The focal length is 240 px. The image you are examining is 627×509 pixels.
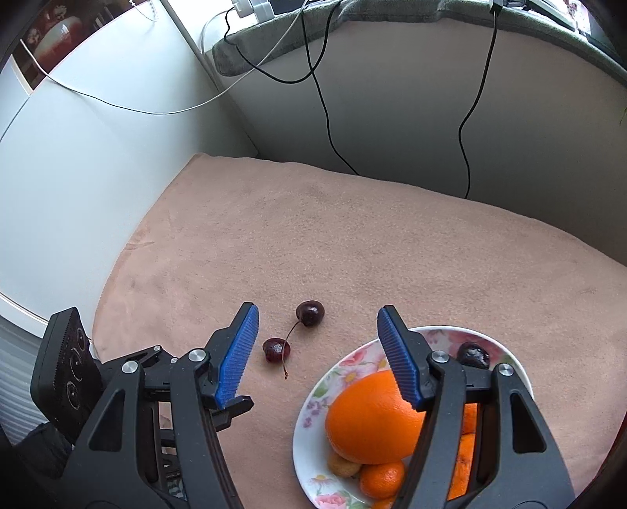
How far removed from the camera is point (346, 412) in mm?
116

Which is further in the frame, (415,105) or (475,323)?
(415,105)

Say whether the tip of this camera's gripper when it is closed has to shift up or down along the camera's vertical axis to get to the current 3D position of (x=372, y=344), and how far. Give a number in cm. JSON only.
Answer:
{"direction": "down", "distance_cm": 3.2}

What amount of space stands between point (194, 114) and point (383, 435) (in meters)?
0.590

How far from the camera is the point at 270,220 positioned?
288 millimetres

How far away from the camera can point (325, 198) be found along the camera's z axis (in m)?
0.277

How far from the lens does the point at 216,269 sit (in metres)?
0.280

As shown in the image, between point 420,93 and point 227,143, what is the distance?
0.450 meters

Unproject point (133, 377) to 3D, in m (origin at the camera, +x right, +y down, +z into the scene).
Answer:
(-0.062, 0.044, 0.055)

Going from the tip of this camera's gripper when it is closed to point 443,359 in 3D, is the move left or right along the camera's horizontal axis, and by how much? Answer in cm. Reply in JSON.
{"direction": "right", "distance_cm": 4.4}

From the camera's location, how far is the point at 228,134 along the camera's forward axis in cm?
51.5

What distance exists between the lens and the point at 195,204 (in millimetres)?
365

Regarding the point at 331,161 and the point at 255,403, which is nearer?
the point at 255,403

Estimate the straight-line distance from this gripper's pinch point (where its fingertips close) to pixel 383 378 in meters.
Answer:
0.057

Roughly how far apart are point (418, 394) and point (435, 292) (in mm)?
144

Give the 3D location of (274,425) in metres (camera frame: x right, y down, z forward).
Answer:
(-0.037, 0.157, 0.169)

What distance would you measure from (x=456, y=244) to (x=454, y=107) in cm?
19.4

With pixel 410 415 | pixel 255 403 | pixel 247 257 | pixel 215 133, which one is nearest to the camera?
pixel 410 415

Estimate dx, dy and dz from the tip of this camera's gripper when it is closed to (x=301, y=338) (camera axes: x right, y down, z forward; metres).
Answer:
(-0.014, 0.046, 0.078)

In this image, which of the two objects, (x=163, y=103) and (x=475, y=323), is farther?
(x=163, y=103)

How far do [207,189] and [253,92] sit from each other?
224 mm

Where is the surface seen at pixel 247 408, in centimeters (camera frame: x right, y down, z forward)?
(-5.2, 12.1, 14.6)

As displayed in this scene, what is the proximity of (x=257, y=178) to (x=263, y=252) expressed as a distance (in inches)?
5.05

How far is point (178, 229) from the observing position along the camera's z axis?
1.149 feet

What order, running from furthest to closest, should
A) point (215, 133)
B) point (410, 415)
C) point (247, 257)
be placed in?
point (215, 133)
point (247, 257)
point (410, 415)

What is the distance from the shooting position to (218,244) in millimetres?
299

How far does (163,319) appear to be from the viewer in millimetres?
269
